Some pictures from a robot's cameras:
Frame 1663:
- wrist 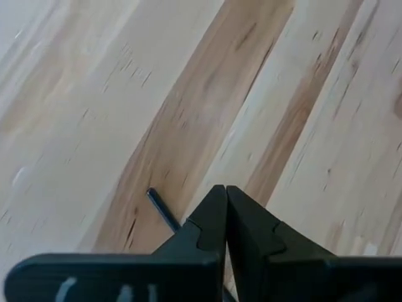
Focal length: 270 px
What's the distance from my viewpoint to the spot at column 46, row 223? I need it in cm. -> Approximately 14.7 cm
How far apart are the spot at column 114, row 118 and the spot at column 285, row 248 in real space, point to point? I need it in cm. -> Approximately 12.7 cm
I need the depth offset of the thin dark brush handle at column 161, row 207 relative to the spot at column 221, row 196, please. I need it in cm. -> Approximately 6.4 cm
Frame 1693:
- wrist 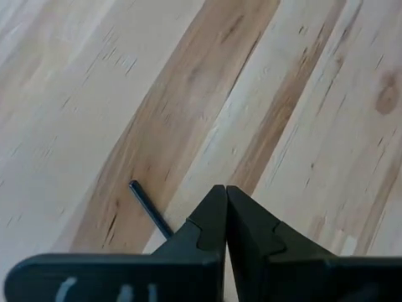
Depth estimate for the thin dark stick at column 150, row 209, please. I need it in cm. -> Approximately 15.6 cm
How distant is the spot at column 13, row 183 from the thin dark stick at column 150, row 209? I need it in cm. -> Approximately 7.3 cm
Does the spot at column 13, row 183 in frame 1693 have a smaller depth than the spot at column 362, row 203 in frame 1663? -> Yep
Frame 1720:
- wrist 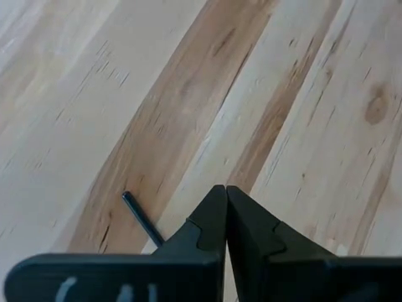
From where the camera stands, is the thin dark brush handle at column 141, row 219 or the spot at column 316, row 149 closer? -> The thin dark brush handle at column 141, row 219
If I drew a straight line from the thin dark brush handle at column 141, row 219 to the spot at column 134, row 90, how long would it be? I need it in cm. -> Approximately 7.6 cm
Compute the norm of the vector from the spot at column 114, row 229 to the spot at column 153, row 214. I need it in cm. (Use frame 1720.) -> Approximately 2.3 cm
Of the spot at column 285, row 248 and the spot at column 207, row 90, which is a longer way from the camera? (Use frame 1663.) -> The spot at column 207, row 90
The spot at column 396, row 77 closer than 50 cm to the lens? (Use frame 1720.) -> Yep
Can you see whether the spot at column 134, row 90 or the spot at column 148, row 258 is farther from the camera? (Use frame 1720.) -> The spot at column 134, row 90
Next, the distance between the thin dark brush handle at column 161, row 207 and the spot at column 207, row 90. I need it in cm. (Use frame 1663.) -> Approximately 7.7 cm
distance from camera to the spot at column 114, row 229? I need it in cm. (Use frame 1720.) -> Approximately 15.4 cm
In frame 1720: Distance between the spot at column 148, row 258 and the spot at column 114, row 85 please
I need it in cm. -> Approximately 14.4 cm
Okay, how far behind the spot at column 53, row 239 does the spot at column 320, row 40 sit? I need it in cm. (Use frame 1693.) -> Approximately 4.8 cm
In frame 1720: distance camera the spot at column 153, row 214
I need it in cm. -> Approximately 16.0 cm
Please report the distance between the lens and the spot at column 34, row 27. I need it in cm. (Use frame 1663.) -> Approximately 15.5 cm
